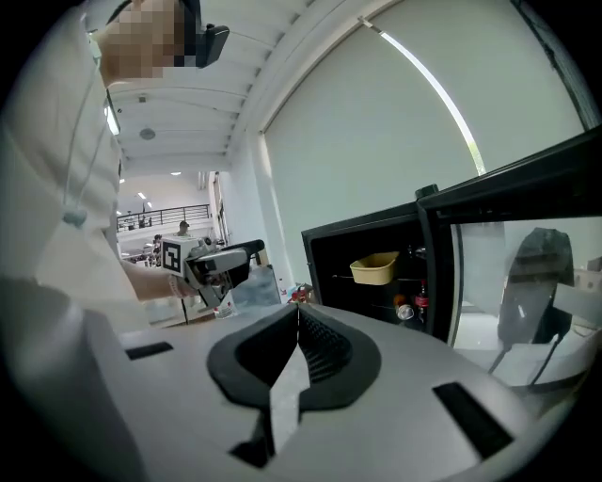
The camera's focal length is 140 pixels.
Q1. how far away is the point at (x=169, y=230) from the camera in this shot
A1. approx. 513.7cm

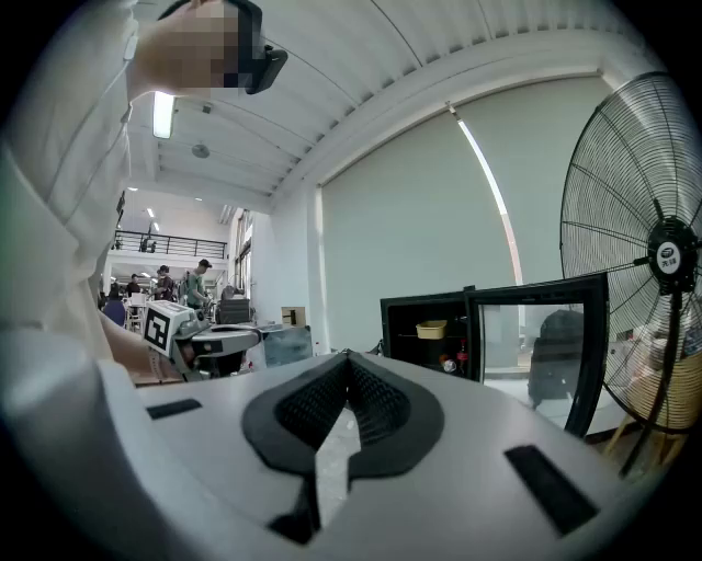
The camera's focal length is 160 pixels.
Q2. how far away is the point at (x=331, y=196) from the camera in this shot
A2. approx. 197.9cm

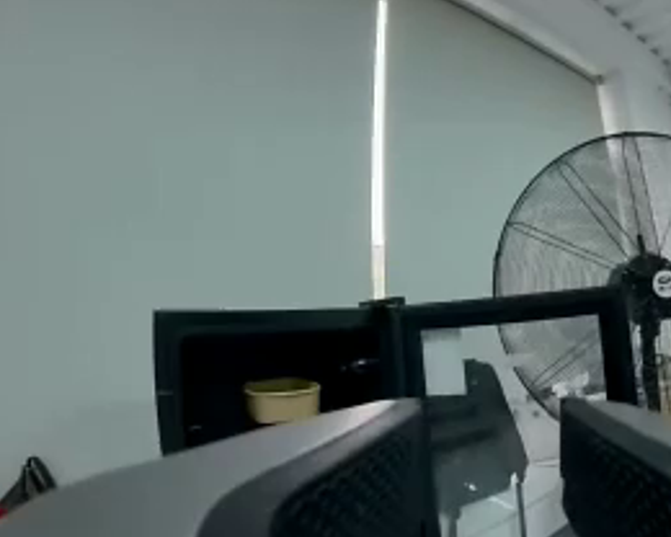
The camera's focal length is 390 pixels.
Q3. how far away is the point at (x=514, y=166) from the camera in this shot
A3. approx. 166.8cm

